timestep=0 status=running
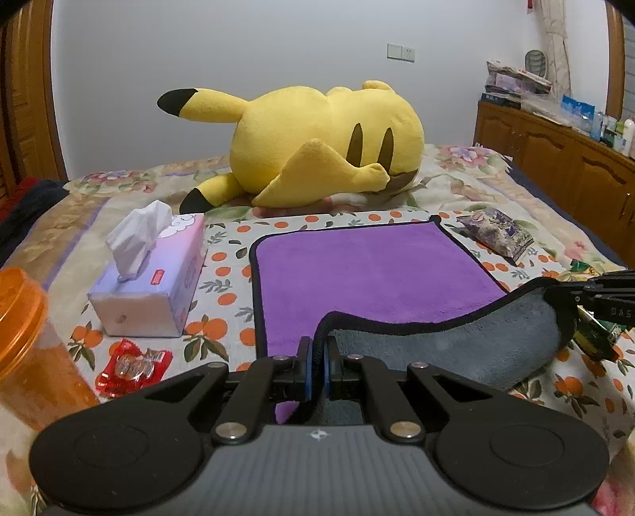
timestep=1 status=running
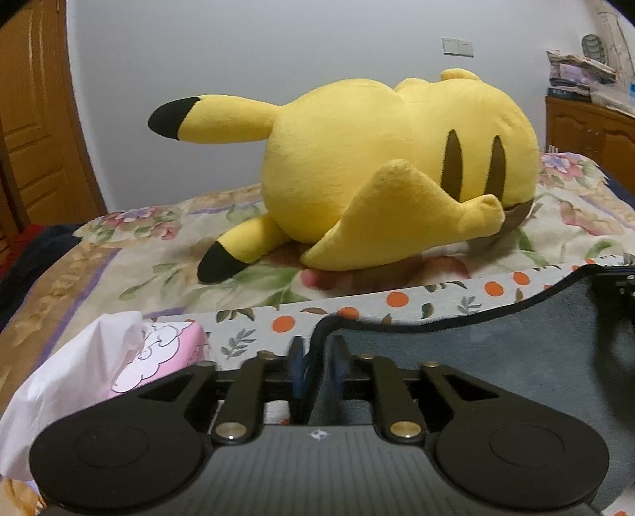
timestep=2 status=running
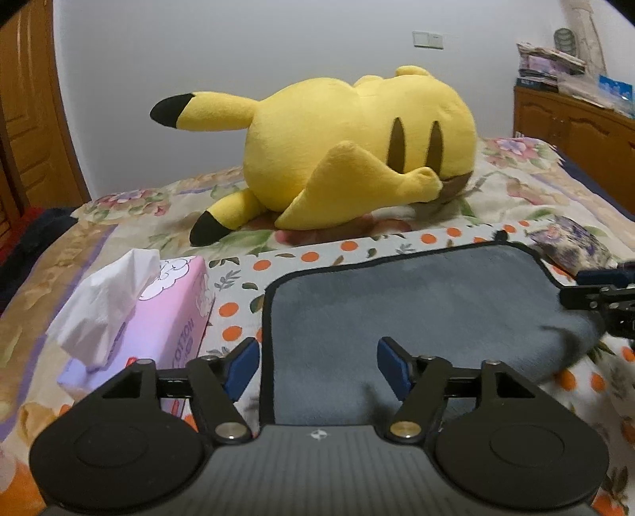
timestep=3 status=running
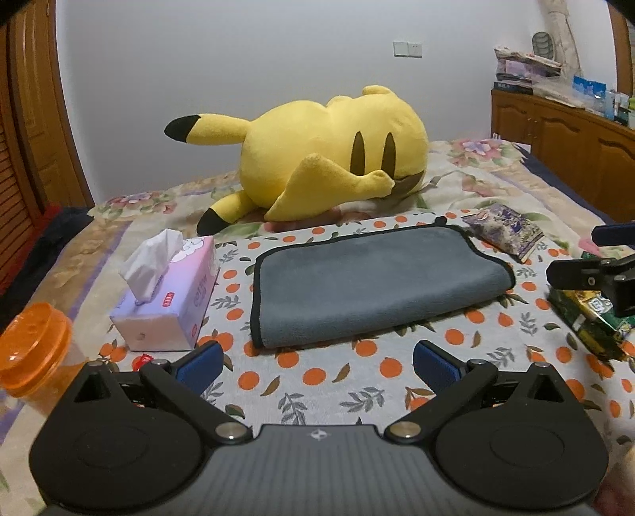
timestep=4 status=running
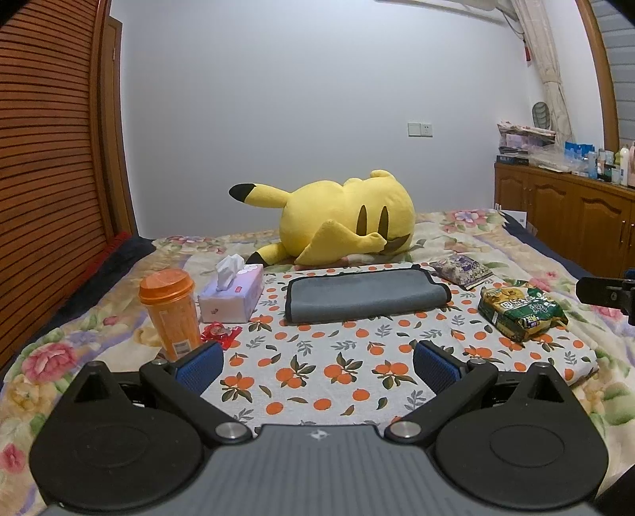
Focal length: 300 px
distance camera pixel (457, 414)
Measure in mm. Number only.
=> 66
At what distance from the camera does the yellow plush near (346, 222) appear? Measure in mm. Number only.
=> 777
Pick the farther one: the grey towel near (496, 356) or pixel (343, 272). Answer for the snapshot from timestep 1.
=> pixel (343, 272)
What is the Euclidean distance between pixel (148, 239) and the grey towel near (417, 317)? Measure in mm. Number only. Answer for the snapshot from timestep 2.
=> 478
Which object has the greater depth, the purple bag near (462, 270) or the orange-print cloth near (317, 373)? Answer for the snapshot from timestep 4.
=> purple bag
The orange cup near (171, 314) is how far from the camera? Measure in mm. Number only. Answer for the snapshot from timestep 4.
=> 354
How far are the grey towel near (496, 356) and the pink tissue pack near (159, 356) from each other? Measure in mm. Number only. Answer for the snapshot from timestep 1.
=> 230
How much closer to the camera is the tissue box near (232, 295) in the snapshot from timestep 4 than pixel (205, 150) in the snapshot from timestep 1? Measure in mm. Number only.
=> 770
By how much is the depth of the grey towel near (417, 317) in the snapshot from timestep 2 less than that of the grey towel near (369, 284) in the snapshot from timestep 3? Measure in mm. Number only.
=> 98
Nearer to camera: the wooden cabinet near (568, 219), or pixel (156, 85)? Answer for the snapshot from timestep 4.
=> wooden cabinet near (568, 219)
